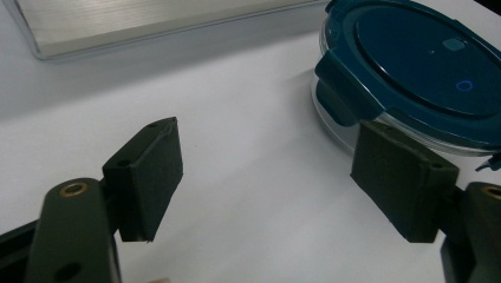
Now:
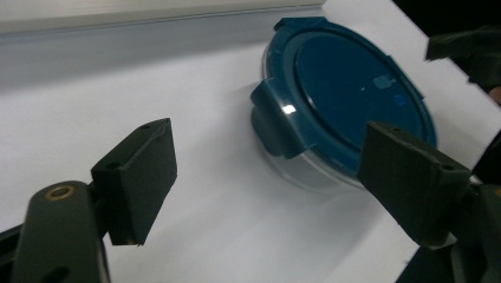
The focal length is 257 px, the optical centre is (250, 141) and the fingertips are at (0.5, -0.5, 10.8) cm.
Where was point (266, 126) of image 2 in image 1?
[335, 95]
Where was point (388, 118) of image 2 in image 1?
[469, 78]
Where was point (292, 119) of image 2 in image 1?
[363, 82]
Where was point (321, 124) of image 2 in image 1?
[394, 86]
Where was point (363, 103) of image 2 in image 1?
[436, 64]
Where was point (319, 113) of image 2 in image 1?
[391, 77]
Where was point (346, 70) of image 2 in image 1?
[411, 36]
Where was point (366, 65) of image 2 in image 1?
[432, 30]
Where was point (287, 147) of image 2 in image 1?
[362, 112]
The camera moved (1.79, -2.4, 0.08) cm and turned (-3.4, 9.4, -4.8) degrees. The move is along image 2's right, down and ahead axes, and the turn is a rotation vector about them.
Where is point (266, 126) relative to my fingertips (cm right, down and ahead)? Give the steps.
In image 1: (335, 95)
Lens distortion: small
With the camera's turn undone = (335, 95) rotated by (3.4, -9.4, 4.8) degrees = (295, 87)
Disparity in y = 87 - 126 = -39 px
Pixels from centre = 87 - 141 = -54 px
Depth = (focal length * move down - pixels from centre * move ahead) / disparity = (257 * (-2.4) - (-54) * 0.08) / (-39) = (-616.8 - (-4.32)) / (-39) = -612.48 / (-39) = 15.7 cm
Right of the camera = (x - centre x) * depth / focal length = (266 - 250) * 15.7 / 257 = 1.0 cm
Down from the camera = (y - centre y) * depth / focal length = (126 - 141) * 15.7 / 257 = -0.9 cm
From the fingertips = (right, down, depth) - fingertips = (1.0, -0.9, 15.7) - (0.5, -0.5, 10.8) = (0.5, -0.4, 4.9) cm
Between the fingers? no
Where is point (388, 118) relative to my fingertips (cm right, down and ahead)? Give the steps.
In image 1: (469, 78)
Lens distortion: small
With the camera's turn undone = (469, 78) rotated by (3.4, -9.4, 4.8) degrees = (411, 85)
Disparity in y = 85 - 118 = -33 px
Pixels from centre = 85 - 141 = -56 px
Depth = (focal length * move down - pixels from centre * move ahead) / disparity = (257 * (-2.4) - (-56) * 0.08) / (-33) = (-616.8 - (-4.48)) / (-33) = -612.32 / (-33) = 18.6 cm
Right of the camera = (x - centre x) * depth / focal length = (388 - 250) * 18.6 / 257 = 10.0 cm
Down from the camera = (y - centre y) * depth / focal length = (118 - 141) * 18.6 / 257 = -1.7 cm
From the fingertips = (right, down, depth) - fingertips = (10.0, -1.7, 18.6) - (0.5, -0.5, 10.8) = (9.5, -1.2, 7.8) cm
Between the fingers? no
